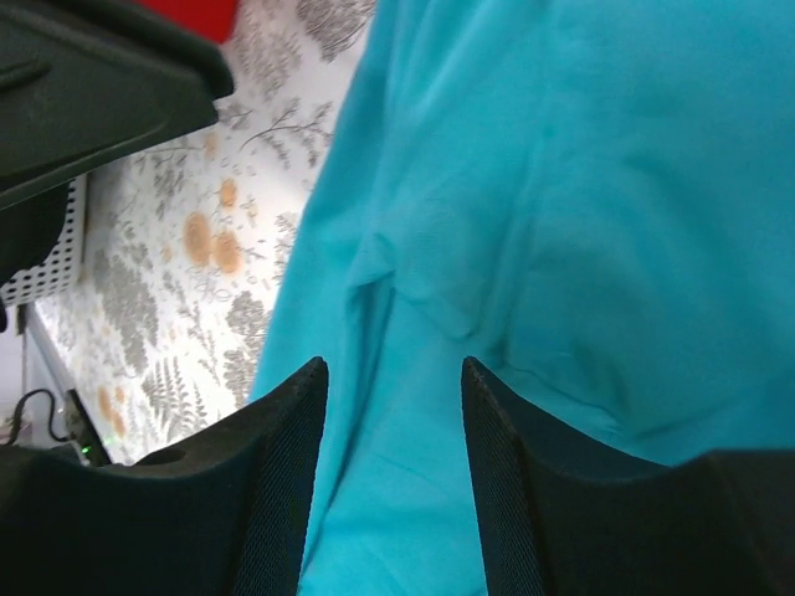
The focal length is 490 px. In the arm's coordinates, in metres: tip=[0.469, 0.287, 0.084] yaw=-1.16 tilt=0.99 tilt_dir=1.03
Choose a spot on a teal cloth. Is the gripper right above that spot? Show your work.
Teal cloth: pixel (553, 199)
Going straight down, the gripper lands at: (482, 341)
Gap right in the image: about 0.025 m
Gap up in the image: about 0.052 m
Image right, in the arm's axes = (cos(yaw), sin(yaw)) = (cos(-1.16), sin(-1.16)) = (0.399, -0.917)
Image up, in the arm's axes = (-sin(yaw), cos(yaw)) = (0.917, 0.399)
Move = gap right * image right + gap up * image up = 0.025 * (0.399, -0.917) + 0.052 * (0.917, 0.399) = (0.058, -0.002) m
New position = tip + move = (0.469, 0.287) + (0.058, -0.002) = (0.527, 0.285) m
Length of the move = sqrt(0.058^2 + (-0.002)^2) = 0.058 m
Lined up (within 0.02 m)? 0.058 >= 0.02, so no
